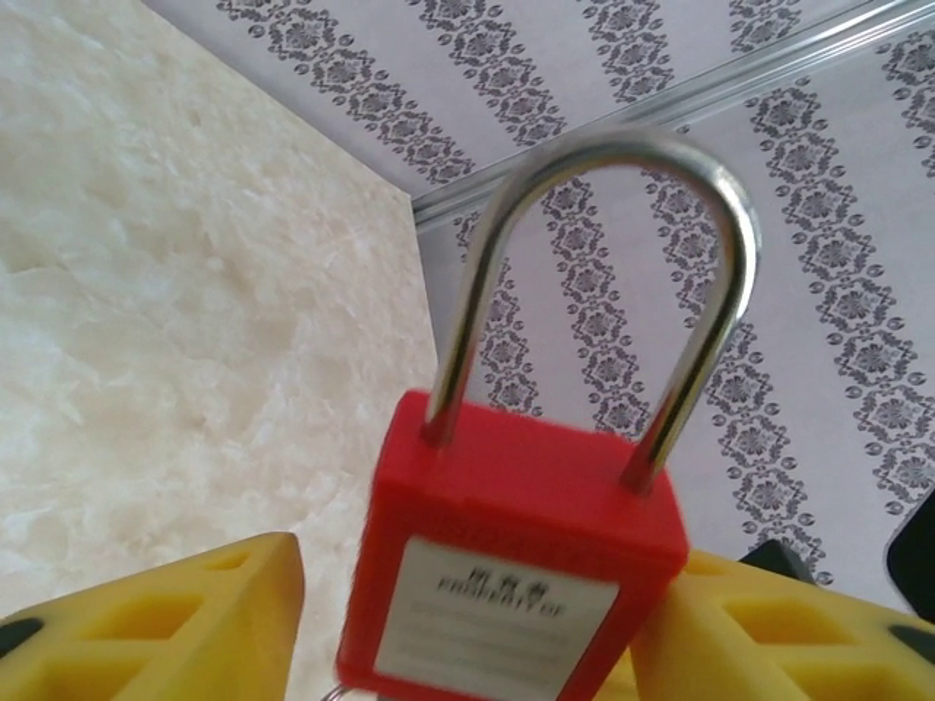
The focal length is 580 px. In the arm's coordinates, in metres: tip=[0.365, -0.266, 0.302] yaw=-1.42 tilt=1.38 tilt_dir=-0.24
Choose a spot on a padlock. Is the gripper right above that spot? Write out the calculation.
Padlock: pixel (519, 542)
Going straight down, the gripper lands: left of the image
Offset right in the image ≈ -0.021 m, after correcting for the viewing angle (in raw pixels, the point is right of the landing spot)
Offset up in the image ≈ -0.007 m
Image right, in the arm's axes = (cos(yaw), sin(yaw)) = (cos(-1.42), sin(-1.42)) = (0.150, -0.989)
Image up, in the arm's axes = (-sin(yaw), cos(yaw)) = (0.989, 0.150)
Move = offset right · image right + offset up · image up = -0.021 · (0.150, -0.989) + (-0.007) · (0.989, 0.150) = (-0.010, 0.020) m
Goal = tip + move = (0.365, -0.266) + (-0.010, 0.020) = (0.355, -0.246) m
Distance to move = √((-0.010)² + 0.020²) = 0.022 m
Lined up (within 0.02 m)? 0.022 ≥ 0.02, so no
